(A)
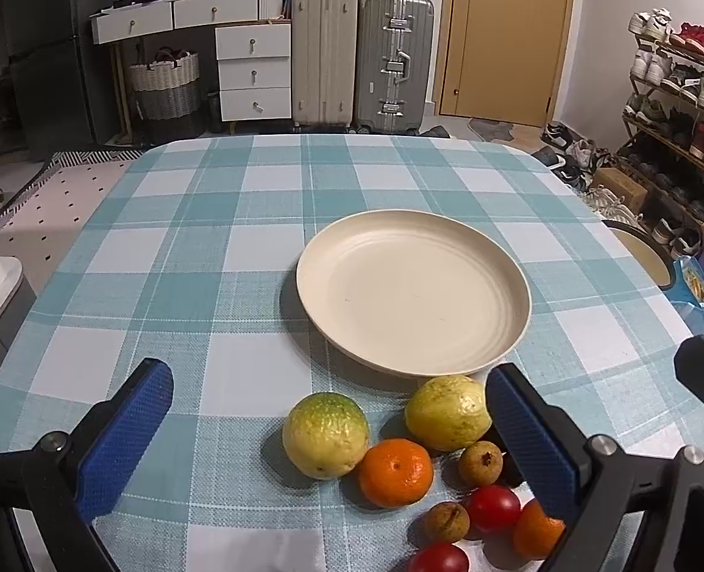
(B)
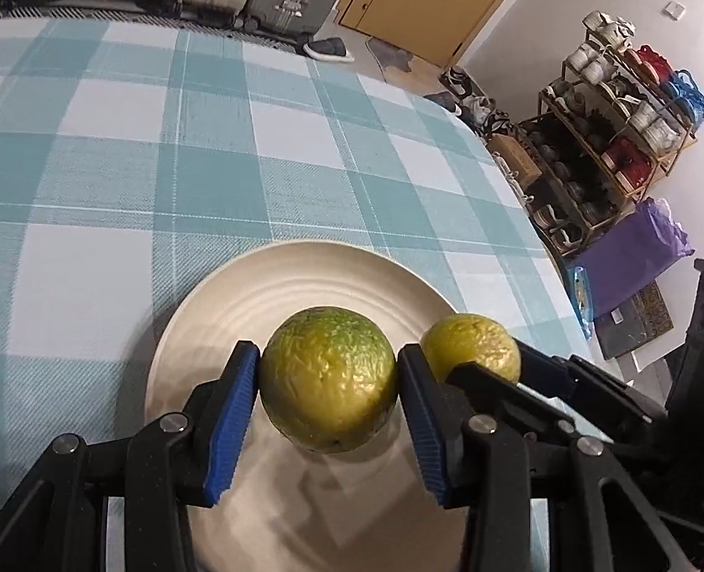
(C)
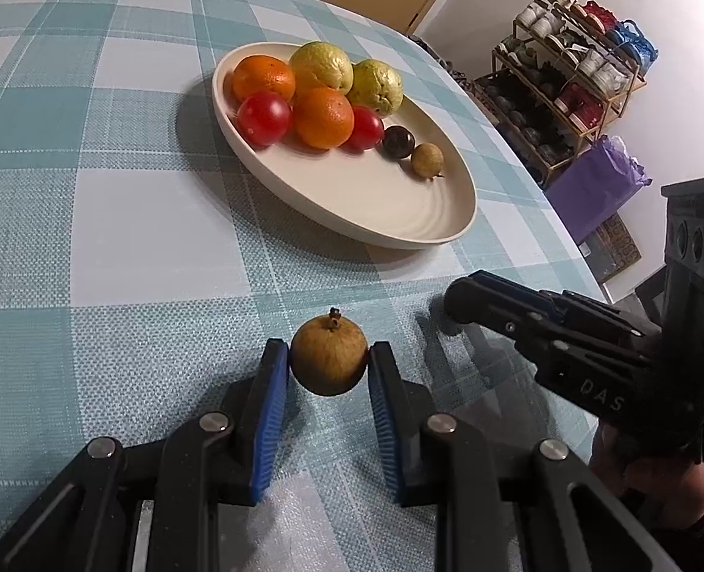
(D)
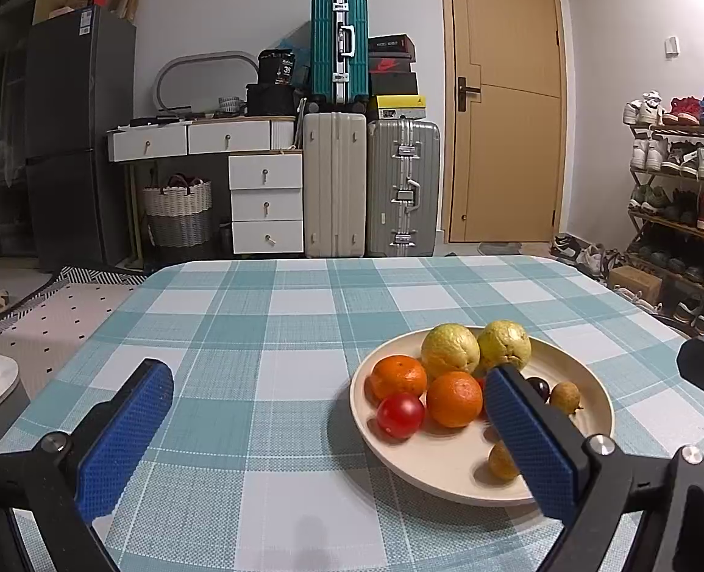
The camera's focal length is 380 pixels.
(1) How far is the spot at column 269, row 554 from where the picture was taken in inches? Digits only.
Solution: 6.9
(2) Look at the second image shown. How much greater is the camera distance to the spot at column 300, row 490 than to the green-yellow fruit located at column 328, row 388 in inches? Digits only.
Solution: 2.9
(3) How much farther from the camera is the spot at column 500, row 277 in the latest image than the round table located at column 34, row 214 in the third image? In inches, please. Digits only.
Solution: 18.9
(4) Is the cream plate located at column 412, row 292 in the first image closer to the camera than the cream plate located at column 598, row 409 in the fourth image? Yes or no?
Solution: No.
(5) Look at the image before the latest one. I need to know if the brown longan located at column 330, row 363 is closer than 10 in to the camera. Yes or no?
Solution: Yes.
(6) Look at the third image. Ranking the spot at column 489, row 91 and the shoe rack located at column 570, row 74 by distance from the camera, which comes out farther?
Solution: spot at column 489, row 91
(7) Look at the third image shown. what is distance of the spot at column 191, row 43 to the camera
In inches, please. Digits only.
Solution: 10.4
